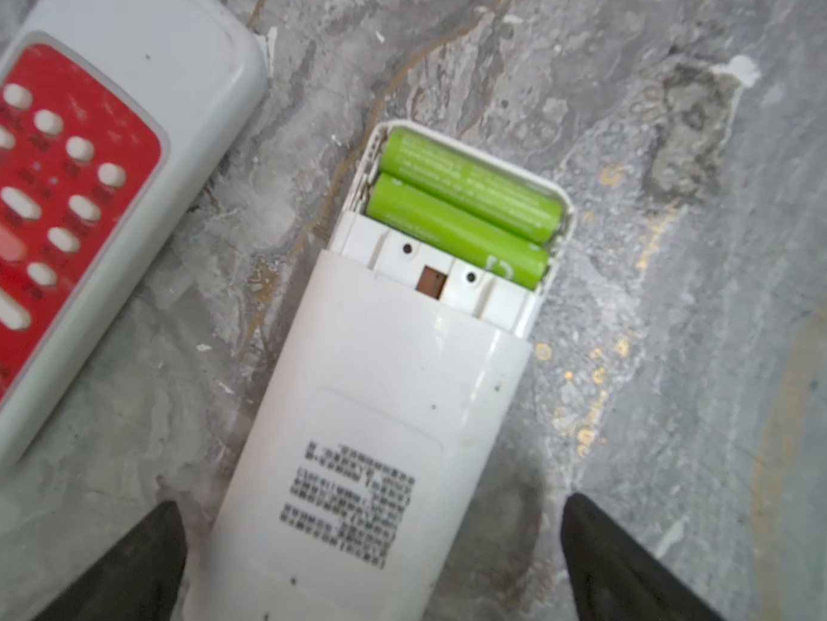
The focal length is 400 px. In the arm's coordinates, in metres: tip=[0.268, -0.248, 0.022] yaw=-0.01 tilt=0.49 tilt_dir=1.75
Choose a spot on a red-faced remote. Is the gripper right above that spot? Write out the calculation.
Red-faced remote: at (11, 231)
Going straight down, the gripper lands at: (366, 523)
Gap right in the picture ≈ -0.085 m
Gap up in the picture ≈ 0.064 m
Picture right, in the arm's axes = (cos(yaw), sin(yaw)) = (cos(-0.01), sin(-0.01)) = (1.000, -0.010)
Picture up, in the arm's axes = (-sin(yaw), cos(yaw)) = (0.010, 1.000)
Move = gap right × picture right + gap up × picture up = -0.085 × (1.000, -0.010) + 0.064 × (0.010, 1.000) = (-0.084, 0.065) m
New position = tip + move = (0.268, -0.248) + (-0.084, 0.065) = (0.184, -0.183) m
Length of the move = √((-0.084)² + 0.065²) = 0.106 m
Lined up (within 0.02 m)? 0.106 ≥ 0.02, so no
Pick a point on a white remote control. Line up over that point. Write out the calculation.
White remote control: at (369, 417)
Going straight down, the gripper lands at: (366, 523)
Gap right in the picture ≈ 0.002 m
Gap up in the picture ≈ 0.024 m
Picture right, in the arm's axes = (cos(yaw), sin(yaw)) = (cos(-0.01), sin(-0.01)) = (1.000, -0.010)
Picture up, in the arm's axes = (-sin(yaw), cos(yaw)) = (0.010, 1.000)
Move = gap right × picture right + gap up × picture up = 0.002 × (1.000, -0.010) + 0.024 × (0.010, 1.000) = (0.002, 0.024) m
New position = tip + move = (0.268, -0.248) + (0.002, 0.024) = (0.270, -0.224) m
Length of the move = √(0.002² + 0.024²) = 0.024 m
Lined up to begin with (within 0.02 m)? 0.024 ≥ 0.02, so no
